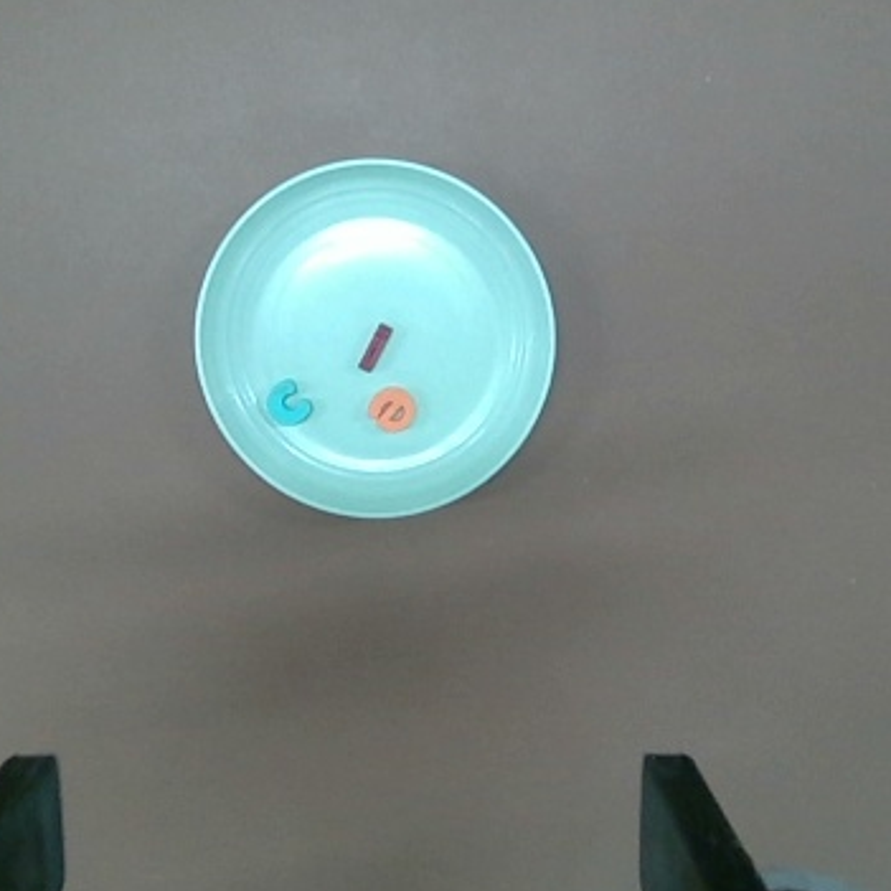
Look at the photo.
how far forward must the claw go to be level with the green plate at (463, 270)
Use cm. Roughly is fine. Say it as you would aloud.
forty centimetres
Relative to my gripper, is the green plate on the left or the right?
right
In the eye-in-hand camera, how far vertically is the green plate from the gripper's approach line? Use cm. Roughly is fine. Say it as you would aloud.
up: ten centimetres
